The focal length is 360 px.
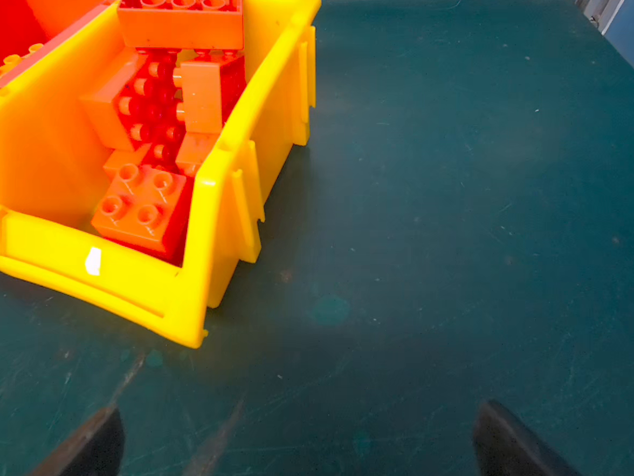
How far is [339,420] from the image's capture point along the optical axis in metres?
0.156

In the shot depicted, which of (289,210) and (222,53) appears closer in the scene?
(222,53)

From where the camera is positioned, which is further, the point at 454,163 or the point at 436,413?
the point at 454,163

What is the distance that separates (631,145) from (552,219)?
3.50 inches

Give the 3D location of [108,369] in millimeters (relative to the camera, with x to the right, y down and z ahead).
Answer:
(-98, 57, 164)

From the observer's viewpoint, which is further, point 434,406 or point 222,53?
point 222,53

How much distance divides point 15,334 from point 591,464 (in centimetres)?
25.7

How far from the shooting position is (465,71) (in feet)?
0.969

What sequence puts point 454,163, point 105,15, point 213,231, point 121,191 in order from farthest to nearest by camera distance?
1. point 454,163
2. point 105,15
3. point 121,191
4. point 213,231

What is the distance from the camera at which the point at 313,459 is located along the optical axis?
0.148 metres

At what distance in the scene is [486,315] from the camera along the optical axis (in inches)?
7.23

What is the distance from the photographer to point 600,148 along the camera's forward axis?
0.248m

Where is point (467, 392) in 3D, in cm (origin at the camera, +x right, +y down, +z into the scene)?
(6.3, 6.1, 16.4)

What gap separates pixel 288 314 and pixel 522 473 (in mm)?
114

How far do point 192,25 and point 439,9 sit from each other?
0.892 ft

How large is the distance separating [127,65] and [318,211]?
0.424ft

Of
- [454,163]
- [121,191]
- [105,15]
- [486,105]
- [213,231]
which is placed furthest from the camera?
[486,105]

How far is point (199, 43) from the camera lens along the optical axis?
0.609ft

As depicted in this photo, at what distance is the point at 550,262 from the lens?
0.658 ft

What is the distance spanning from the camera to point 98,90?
6.78 inches

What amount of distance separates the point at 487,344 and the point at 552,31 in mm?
294

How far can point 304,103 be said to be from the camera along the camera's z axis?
209mm

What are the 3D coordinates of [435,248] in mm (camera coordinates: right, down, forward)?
(63, 5, 204)
